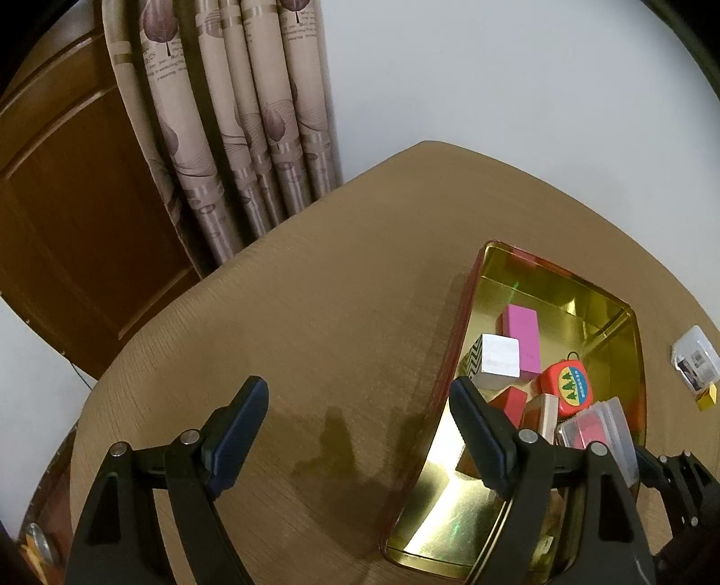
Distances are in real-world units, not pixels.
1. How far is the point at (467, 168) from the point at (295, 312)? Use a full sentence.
As the crow flies, the point at (467, 168) to the point at (295, 312) is 39 centimeters.
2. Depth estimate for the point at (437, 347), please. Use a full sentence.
Along the camera's viewing axis, the point at (437, 347) is 22 centimeters out.
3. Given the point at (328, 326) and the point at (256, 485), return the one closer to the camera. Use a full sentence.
Checking the point at (328, 326) against the point at (256, 485), the one with less depth is the point at (256, 485).
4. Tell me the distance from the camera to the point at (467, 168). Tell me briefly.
The scene depth at the point at (467, 168) is 41 centimeters.
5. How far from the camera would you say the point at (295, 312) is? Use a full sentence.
The point at (295, 312) appears at a camera distance of 25 centimeters.
